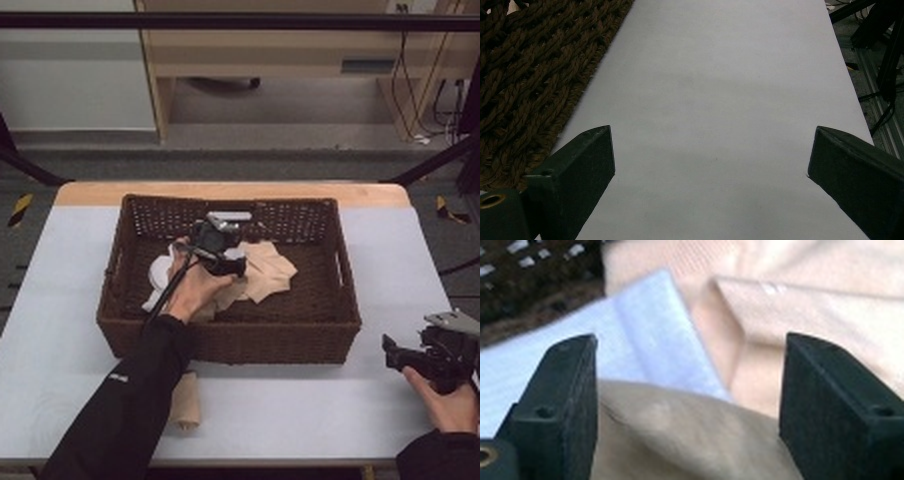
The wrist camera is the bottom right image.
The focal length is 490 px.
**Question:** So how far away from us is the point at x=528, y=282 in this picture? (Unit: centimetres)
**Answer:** 16.6 cm

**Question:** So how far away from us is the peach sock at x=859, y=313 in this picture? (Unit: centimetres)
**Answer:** 15.0 cm

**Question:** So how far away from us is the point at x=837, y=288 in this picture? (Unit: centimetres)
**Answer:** 16.2 cm

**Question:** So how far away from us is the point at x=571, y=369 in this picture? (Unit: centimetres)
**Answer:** 8.8 cm

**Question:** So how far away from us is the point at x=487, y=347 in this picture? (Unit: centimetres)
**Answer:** 15.8 cm

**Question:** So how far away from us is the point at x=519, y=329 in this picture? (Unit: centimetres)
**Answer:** 16.3 cm

